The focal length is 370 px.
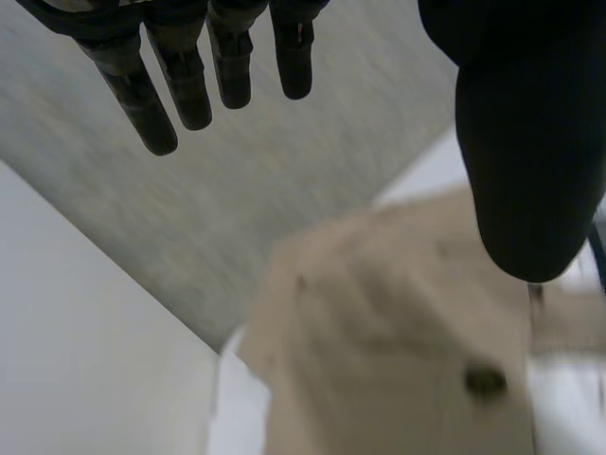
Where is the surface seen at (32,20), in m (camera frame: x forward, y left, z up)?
(0.445, 0.327, 0.254)

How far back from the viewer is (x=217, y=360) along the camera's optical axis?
52.2 centimetres

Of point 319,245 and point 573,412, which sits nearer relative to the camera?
point 573,412

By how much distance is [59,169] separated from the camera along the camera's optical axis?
48.0 cm

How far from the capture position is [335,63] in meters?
0.52

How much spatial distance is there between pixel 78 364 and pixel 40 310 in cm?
6.6

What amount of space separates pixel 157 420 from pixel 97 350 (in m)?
0.10

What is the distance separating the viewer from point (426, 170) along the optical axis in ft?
1.67

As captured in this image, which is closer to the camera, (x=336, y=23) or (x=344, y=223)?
(x=344, y=223)

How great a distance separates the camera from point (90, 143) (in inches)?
18.93

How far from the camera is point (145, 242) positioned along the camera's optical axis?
516 millimetres

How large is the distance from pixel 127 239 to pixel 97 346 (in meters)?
0.17

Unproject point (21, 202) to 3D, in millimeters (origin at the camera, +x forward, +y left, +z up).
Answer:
(438, 337, 34)

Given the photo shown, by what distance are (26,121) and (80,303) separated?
9.76 inches

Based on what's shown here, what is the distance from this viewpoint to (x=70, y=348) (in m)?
0.36

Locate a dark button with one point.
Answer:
(485, 382)

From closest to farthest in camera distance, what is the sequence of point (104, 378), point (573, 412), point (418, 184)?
point (573, 412), point (104, 378), point (418, 184)

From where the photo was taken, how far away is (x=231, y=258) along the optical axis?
54.2 centimetres
